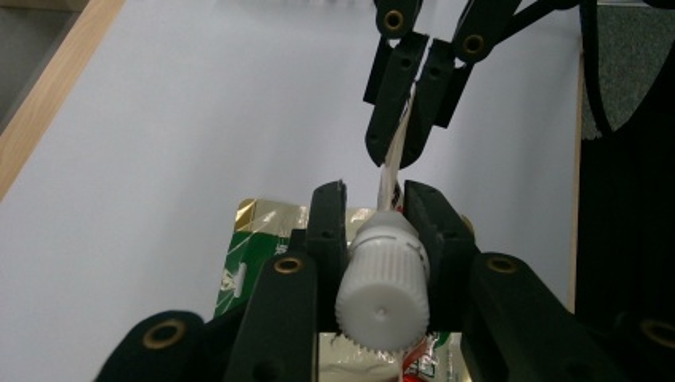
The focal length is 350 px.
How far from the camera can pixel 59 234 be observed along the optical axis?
0.311m

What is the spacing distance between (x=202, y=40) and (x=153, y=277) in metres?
0.249

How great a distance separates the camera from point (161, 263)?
0.283m

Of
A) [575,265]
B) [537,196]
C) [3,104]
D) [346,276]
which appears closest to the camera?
[346,276]

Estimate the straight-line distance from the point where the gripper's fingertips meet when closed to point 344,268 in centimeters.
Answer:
3.4

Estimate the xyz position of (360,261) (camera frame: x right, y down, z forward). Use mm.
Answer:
(5, 16, 79)

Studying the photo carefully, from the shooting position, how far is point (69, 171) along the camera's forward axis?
0.336m

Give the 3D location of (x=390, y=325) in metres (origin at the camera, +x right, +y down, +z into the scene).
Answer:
(0.011, 0.029, 0.073)

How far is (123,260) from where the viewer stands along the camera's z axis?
0.290 m

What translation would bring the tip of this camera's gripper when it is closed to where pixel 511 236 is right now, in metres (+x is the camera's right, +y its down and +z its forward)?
(0.114, 0.025, 0.131)

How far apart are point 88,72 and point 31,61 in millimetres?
1435

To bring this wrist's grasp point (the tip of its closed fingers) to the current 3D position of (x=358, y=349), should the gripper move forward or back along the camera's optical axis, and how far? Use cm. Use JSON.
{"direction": "forward", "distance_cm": 10.9}

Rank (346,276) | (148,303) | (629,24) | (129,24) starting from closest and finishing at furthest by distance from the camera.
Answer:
1. (346,276)
2. (148,303)
3. (129,24)
4. (629,24)

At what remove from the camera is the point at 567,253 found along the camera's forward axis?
0.767 feet

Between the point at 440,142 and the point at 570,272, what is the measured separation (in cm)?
12.9

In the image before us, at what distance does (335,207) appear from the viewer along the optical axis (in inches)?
3.61

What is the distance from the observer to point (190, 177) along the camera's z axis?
30.9cm

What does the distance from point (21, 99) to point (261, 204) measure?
5.185ft

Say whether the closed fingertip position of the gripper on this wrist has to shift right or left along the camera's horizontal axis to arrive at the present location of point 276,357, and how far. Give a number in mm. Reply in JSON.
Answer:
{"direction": "left", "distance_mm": 19}

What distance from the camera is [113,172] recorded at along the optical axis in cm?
32.6

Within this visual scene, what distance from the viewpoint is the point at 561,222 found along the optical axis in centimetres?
24.2

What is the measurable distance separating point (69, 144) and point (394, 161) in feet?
1.246

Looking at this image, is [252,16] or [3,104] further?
[3,104]

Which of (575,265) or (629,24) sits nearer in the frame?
(575,265)

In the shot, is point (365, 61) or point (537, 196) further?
point (365, 61)

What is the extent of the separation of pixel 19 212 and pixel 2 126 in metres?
1.344

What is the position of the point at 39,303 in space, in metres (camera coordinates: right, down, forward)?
(-0.252, 0.095, 0.289)
